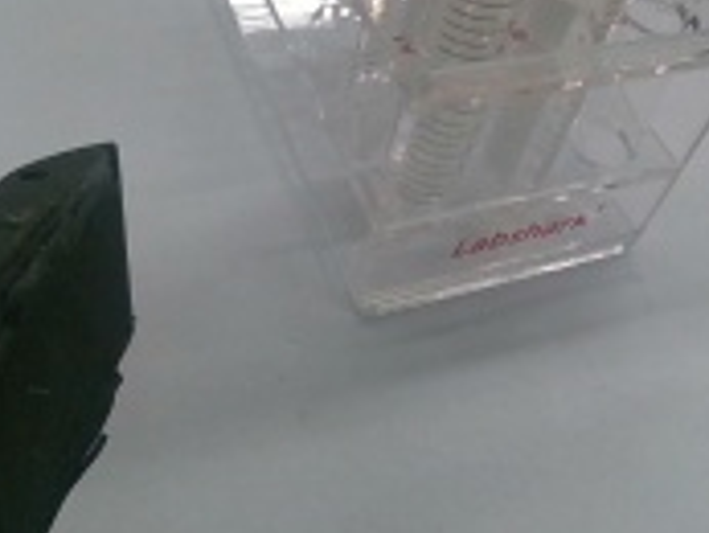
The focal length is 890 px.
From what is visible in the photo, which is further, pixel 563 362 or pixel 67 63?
pixel 67 63

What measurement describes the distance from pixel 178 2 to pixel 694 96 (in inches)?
6.18

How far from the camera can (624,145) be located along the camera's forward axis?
0.194 metres

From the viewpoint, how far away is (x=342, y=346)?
8.17 inches

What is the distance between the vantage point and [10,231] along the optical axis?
0.076 metres

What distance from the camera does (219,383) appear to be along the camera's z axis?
0.198 metres

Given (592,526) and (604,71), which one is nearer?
(604,71)

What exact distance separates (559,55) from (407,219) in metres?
0.046

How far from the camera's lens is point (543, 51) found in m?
0.168

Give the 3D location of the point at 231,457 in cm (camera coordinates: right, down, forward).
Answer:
(-2.5, 3.9, 18.8)

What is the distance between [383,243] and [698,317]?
90mm

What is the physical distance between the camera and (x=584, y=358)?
21.5 centimetres

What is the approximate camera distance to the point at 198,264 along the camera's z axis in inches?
8.46

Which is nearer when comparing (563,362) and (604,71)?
(604,71)

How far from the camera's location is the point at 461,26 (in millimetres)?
158

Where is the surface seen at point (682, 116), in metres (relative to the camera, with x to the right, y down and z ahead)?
(0.072, -0.033, 0.192)

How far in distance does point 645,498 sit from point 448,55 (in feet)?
0.345
